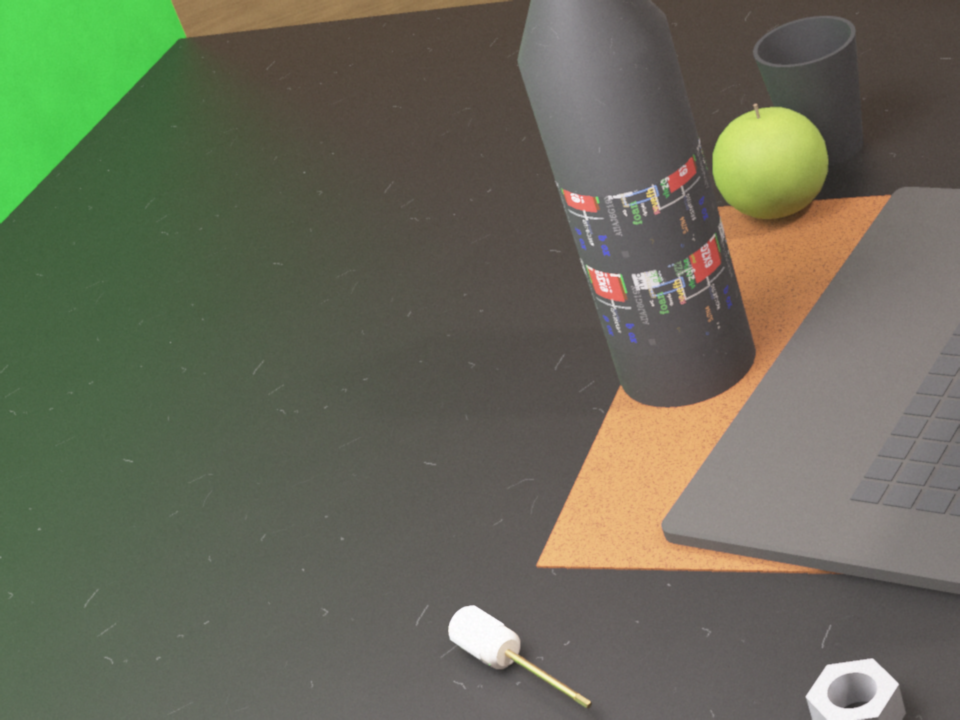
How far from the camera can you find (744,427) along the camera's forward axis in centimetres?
112.8

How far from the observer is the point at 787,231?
4.302 ft

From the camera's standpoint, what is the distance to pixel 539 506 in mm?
1148

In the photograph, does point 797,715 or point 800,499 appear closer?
point 797,715

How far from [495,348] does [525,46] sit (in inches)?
10.88

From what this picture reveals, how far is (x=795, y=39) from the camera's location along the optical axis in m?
1.375

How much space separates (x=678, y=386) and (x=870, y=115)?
346 millimetres

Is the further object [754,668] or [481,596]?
[481,596]

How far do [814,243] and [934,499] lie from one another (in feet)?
0.998

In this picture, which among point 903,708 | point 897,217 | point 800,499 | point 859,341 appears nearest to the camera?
point 903,708

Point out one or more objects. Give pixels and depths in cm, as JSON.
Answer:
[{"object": "screwdriver", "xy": [498, 646], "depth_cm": 102.8}]

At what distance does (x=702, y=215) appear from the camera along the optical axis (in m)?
1.128

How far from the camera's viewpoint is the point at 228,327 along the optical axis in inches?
56.59

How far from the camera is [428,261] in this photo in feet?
4.686

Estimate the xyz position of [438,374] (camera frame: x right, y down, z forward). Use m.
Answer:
(-0.028, 0.010, 1.299)

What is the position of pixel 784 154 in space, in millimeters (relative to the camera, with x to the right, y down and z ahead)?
(203, -137, 1281)

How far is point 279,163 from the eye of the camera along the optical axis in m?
1.643

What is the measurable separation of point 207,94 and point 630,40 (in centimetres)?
83.0
